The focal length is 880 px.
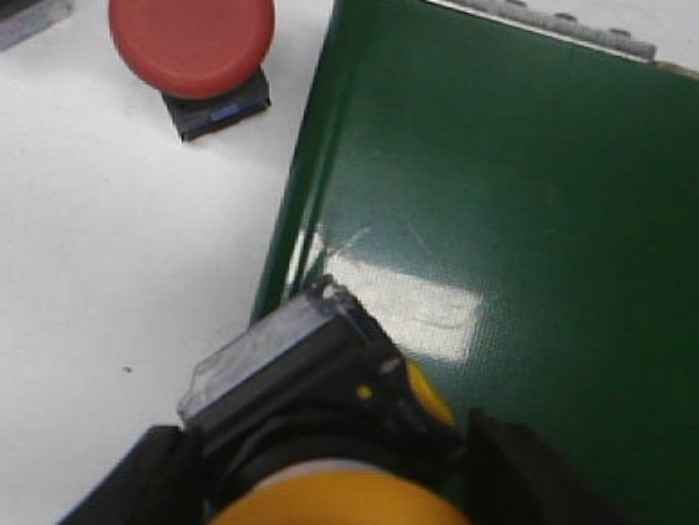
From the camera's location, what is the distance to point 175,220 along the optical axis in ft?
0.915

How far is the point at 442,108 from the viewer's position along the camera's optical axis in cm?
21.8

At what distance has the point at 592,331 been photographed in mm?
222

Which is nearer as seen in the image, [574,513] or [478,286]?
[574,513]

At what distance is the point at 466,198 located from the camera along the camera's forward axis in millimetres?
218

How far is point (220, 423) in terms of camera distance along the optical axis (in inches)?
5.24

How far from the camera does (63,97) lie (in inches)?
10.86

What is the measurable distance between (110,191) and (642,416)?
0.169m

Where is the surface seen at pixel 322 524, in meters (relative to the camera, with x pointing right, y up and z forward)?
(-0.003, -0.029, 0.096)

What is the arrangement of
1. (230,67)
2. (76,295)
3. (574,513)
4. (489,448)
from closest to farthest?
(574,513) → (489,448) → (230,67) → (76,295)

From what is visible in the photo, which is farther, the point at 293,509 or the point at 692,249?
the point at 692,249

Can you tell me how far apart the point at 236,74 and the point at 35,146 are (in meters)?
0.098

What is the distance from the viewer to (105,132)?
277mm

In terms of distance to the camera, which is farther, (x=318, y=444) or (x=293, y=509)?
(x=318, y=444)

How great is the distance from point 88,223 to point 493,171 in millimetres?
131

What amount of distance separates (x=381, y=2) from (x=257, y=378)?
11.7 cm

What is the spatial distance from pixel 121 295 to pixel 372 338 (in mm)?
161

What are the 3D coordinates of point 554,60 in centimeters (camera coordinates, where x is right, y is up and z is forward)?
(5.1, 5.0, 22.1)

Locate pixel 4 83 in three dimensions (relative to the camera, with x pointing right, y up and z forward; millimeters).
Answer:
(-107, 55, 274)

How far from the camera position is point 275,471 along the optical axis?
0.377 feet

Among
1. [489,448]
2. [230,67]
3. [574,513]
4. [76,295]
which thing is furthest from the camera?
[76,295]

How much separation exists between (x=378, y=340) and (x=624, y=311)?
0.109m

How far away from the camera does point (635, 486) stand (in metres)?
0.222
